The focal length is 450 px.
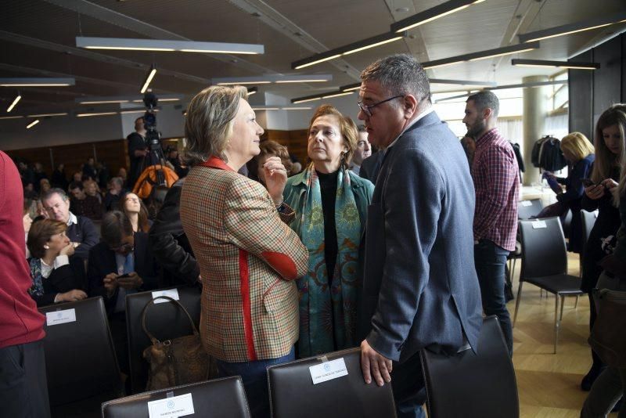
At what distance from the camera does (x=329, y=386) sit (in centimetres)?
134

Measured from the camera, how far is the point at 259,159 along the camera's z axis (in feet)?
9.80

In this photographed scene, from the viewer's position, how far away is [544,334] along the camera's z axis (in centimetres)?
348

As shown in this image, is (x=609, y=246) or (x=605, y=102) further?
(x=605, y=102)

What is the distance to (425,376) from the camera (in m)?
1.41

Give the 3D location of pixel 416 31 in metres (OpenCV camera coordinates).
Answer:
(1.81, -3.09, 7.84)

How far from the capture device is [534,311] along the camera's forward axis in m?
3.98

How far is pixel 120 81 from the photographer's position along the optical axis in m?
11.0

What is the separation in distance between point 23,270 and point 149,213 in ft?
8.02

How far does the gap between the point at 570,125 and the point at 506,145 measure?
9.08 meters

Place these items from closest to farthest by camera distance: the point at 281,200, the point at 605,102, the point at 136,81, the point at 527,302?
the point at 281,200, the point at 527,302, the point at 605,102, the point at 136,81

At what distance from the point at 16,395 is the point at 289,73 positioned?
10.7 meters

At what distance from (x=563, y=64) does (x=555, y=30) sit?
7.71ft

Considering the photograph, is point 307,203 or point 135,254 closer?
point 307,203

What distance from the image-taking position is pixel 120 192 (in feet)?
21.7

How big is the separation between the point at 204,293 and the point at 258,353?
29cm

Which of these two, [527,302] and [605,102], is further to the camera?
[605,102]

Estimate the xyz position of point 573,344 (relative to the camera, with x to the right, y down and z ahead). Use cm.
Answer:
(188, 98, 324)

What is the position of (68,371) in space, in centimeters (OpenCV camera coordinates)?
(-106, 71, 195)

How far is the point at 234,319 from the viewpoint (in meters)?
1.37

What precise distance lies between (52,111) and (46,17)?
703 cm

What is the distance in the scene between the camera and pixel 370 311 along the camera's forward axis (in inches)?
55.5

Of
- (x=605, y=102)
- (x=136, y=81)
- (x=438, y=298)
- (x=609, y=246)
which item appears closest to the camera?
(x=438, y=298)
